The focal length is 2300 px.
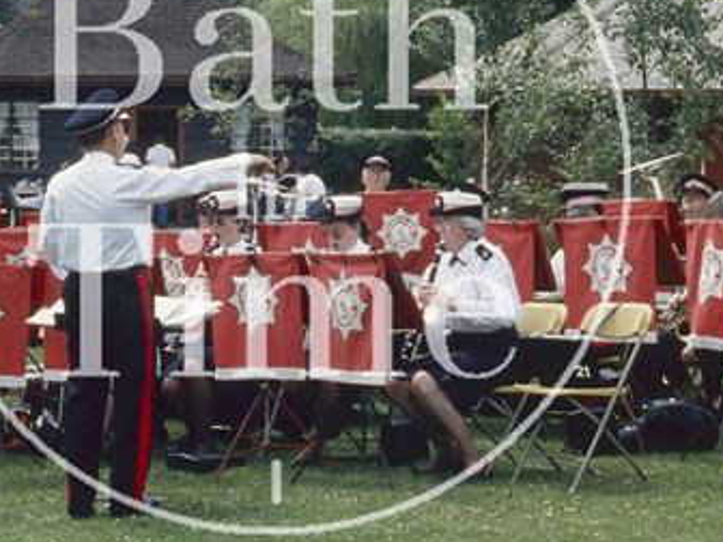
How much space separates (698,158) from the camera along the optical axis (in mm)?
32084

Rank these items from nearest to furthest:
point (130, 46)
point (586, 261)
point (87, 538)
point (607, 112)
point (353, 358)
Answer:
point (87, 538) → point (353, 358) → point (586, 261) → point (607, 112) → point (130, 46)

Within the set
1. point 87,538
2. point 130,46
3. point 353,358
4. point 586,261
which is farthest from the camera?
point 130,46

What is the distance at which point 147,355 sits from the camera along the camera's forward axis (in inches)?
474

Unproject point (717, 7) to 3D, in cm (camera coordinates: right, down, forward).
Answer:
(691, -512, 4490)

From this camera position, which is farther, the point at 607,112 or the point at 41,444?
the point at 607,112

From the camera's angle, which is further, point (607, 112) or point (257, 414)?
point (607, 112)

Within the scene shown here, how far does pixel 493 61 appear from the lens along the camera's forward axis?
3047 centimetres

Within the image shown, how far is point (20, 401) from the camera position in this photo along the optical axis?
15.8 metres

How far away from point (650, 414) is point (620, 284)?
1373 mm

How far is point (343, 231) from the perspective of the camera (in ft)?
46.7

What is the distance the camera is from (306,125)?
161ft

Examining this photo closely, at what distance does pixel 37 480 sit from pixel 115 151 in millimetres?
2310

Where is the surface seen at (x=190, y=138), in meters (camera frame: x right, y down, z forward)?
(-3.74, -2.89, 50.21)

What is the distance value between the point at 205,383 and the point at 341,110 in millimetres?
48434

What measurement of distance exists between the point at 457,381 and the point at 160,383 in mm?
2041

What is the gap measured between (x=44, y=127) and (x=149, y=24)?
3.48 metres

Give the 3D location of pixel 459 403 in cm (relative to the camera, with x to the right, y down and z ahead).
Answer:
(57, 77, 1348)

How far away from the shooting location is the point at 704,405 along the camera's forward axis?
593 inches

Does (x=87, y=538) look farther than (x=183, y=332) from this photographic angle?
No

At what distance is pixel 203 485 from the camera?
42.9ft

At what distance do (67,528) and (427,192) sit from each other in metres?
8.10

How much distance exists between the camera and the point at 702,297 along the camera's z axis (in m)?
14.7
